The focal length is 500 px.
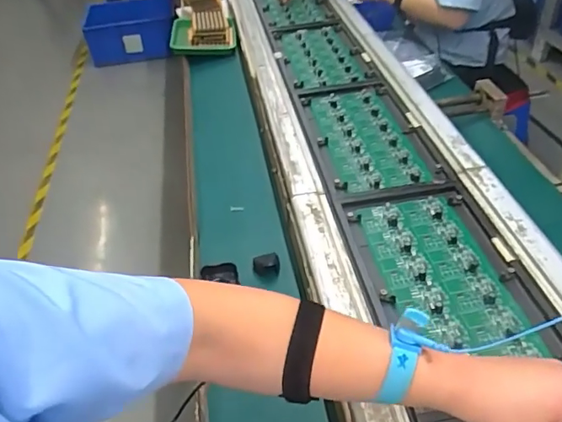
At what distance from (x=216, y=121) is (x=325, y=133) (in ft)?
2.11

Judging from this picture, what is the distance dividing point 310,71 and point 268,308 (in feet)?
2.48

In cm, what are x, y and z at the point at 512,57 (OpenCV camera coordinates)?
(97.9, -64.6, 209.8)

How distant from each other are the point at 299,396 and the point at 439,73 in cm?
94.6

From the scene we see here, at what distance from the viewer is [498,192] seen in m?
0.69

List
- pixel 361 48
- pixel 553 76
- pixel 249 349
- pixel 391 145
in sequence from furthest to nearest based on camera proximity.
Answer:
pixel 553 76, pixel 361 48, pixel 391 145, pixel 249 349

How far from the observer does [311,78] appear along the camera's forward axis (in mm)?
1010

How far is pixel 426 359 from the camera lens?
0.38m

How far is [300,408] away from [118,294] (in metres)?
0.34

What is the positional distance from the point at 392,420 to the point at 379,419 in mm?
12

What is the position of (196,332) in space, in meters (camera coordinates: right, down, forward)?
(-0.063, 0.090, 0.371)

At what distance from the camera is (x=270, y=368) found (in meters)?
0.38

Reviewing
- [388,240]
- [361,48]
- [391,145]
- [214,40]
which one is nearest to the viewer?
[388,240]

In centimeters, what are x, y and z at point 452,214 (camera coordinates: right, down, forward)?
(23.5, 0.5, 67.8)

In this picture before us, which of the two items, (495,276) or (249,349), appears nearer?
(249,349)

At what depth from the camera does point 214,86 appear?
4.356ft

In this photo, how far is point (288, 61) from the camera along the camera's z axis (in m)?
1.08

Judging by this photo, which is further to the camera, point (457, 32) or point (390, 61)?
point (457, 32)

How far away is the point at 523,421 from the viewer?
359mm

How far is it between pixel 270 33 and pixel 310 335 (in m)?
0.96

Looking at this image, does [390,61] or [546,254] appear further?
[390,61]

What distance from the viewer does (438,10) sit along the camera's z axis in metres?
1.16

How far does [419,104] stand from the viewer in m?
0.87
